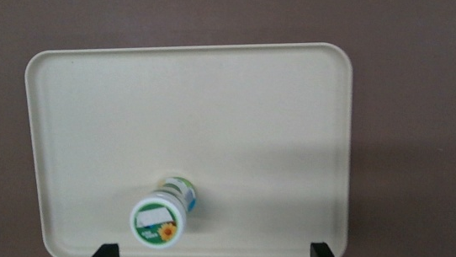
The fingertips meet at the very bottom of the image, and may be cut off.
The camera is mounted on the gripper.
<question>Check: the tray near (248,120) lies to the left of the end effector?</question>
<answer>No</answer>
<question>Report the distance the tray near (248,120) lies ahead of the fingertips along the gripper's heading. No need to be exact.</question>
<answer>Approx. 24 centimeters</answer>
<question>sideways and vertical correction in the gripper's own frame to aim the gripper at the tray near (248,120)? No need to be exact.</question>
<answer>2 centimeters right, 4 centimeters up</answer>
